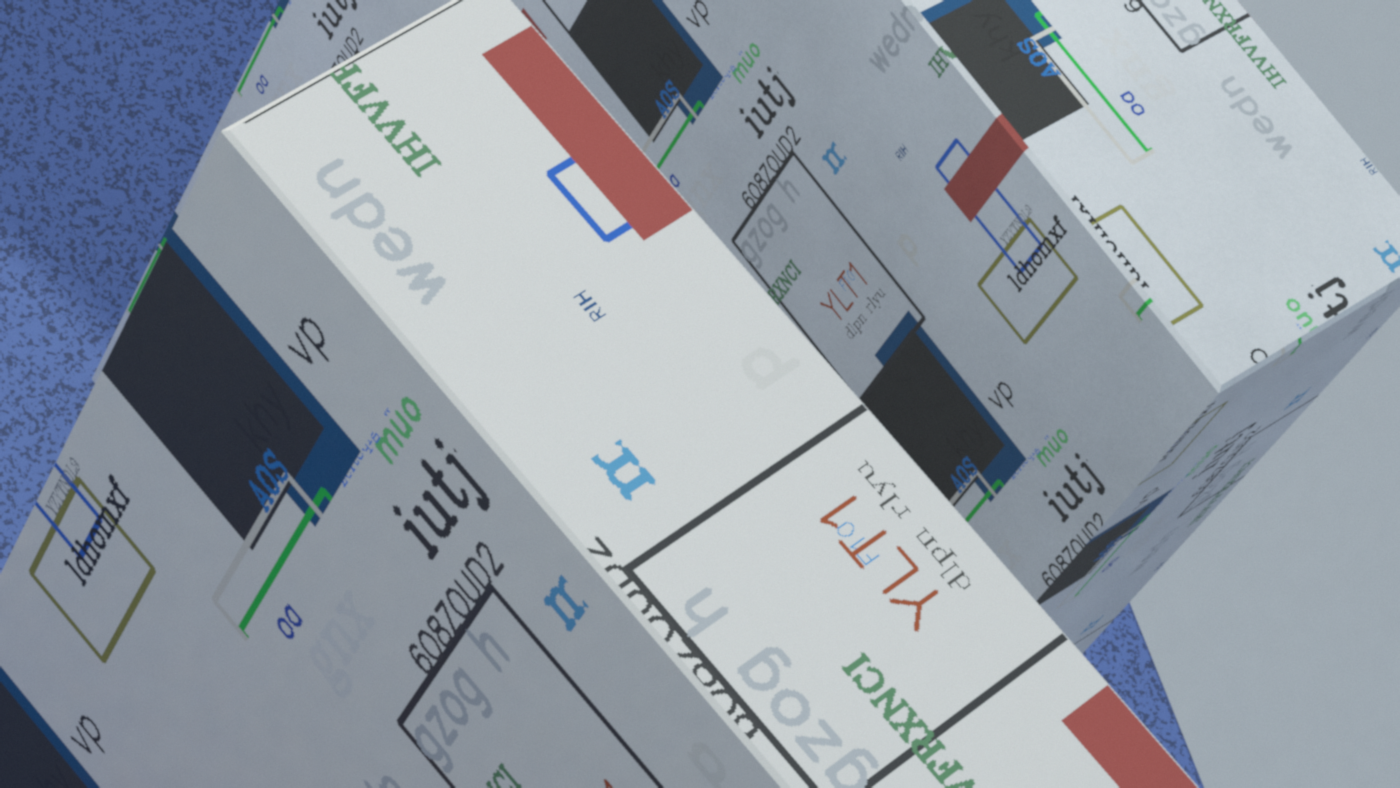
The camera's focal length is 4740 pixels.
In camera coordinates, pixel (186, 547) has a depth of 30.2 inches.
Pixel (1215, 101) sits 31.3 inches from the camera.
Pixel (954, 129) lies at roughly 30.9 inches from the camera.
